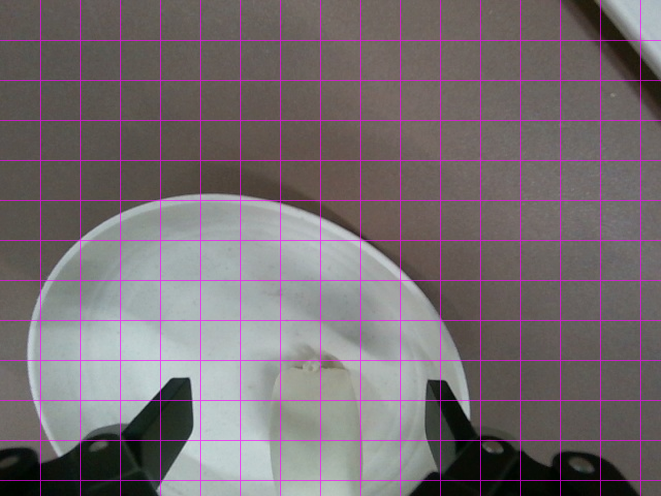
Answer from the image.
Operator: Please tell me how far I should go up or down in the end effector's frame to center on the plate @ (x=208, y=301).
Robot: Up by 3.8cm.
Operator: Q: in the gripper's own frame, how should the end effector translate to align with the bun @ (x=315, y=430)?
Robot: Right by 0.3cm; down by 1.0cm.
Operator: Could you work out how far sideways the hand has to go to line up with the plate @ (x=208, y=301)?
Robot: Left by 4.8cm.
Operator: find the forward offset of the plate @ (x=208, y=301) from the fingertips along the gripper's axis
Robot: 2.4cm.
